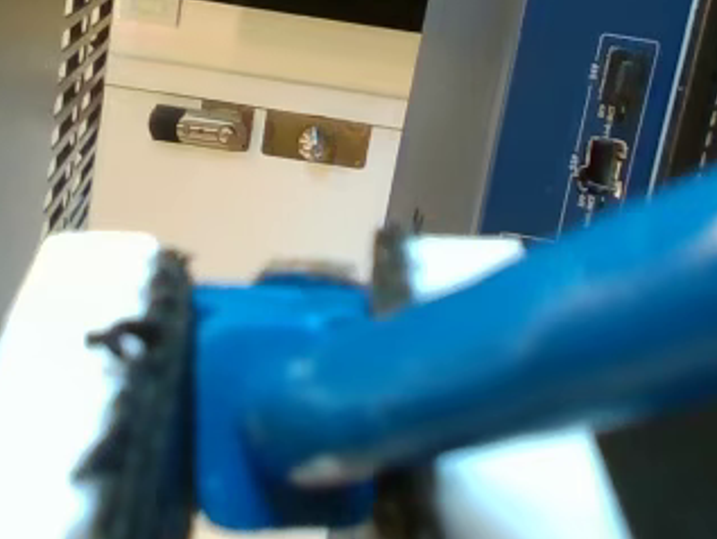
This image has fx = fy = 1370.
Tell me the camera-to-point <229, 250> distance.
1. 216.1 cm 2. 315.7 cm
2
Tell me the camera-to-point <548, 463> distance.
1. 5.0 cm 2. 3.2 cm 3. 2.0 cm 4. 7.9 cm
4
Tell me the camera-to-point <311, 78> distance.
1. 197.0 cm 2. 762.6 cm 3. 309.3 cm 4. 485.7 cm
3
